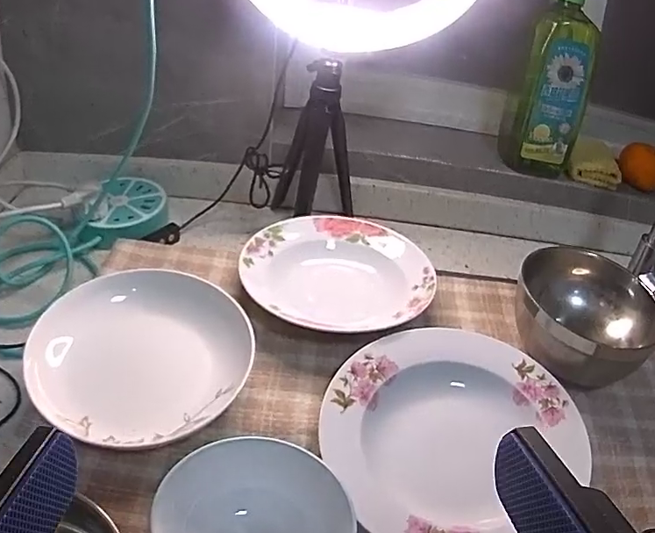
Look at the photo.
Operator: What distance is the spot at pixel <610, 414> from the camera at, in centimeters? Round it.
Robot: The spot at pixel <610, 414> sits about 42 cm away.
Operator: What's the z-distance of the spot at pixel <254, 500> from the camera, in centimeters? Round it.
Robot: The spot at pixel <254, 500> sits about 30 cm away.
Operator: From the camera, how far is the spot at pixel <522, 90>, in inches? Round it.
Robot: It's about 23 in away.
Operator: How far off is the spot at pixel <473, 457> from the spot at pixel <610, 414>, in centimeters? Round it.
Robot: Straight line: 15 cm.
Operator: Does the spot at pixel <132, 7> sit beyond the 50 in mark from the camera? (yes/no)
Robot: No
